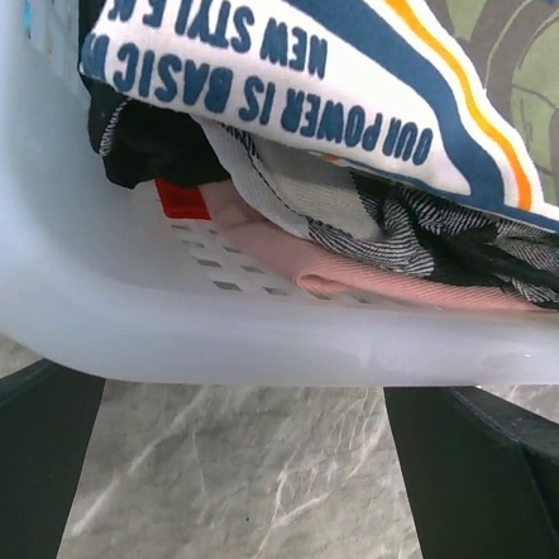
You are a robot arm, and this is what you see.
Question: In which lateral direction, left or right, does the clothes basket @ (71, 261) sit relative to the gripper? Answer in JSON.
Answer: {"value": "left"}

